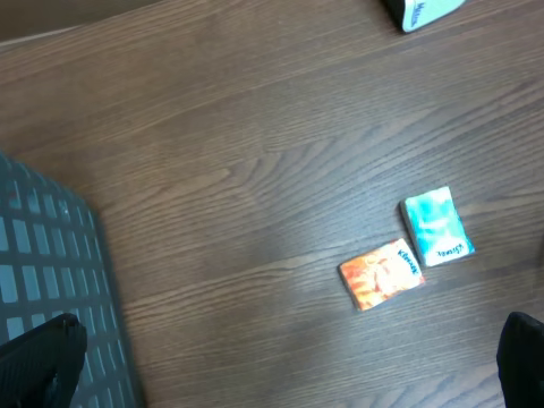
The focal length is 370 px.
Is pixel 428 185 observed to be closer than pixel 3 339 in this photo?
No

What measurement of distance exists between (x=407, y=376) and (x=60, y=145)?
49.8 centimetres

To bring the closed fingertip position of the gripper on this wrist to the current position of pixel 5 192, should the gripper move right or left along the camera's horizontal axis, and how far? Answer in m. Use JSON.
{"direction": "left", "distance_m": 0.198}

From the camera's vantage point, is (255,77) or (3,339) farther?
(255,77)

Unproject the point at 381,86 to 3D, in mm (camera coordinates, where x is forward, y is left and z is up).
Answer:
(439, -132, 141)

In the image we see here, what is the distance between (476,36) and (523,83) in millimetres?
78

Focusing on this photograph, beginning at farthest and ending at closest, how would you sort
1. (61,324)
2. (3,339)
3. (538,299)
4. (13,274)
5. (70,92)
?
(70,92) > (538,299) > (13,274) > (3,339) > (61,324)

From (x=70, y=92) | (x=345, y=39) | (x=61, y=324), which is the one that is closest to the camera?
(x=61, y=324)

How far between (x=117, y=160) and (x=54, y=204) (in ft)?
0.434

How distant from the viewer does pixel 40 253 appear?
29.4 cm

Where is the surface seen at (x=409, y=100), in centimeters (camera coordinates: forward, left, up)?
(43.2, -16.4, 12.3)

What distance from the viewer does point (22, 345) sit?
2.87 inches

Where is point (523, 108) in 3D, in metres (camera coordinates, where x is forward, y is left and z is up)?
(0.414, -0.290, 0.110)

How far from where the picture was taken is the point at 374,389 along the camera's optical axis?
1.259 feet

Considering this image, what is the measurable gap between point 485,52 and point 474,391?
382 mm

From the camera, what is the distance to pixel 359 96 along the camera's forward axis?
0.440 metres

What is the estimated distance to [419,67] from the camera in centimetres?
43.7

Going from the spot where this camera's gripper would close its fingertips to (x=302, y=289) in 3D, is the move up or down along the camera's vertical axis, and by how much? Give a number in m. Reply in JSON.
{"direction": "down", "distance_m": 0.061}

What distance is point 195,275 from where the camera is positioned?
16.83 inches

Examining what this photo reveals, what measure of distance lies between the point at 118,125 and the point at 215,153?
0.444 ft

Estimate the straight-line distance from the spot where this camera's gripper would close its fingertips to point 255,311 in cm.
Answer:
32.9

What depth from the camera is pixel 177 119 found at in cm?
46.4

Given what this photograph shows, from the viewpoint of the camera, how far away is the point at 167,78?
47.5cm

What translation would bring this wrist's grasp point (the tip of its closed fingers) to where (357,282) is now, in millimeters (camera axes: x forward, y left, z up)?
(283, -87, -47)

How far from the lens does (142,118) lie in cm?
47.0
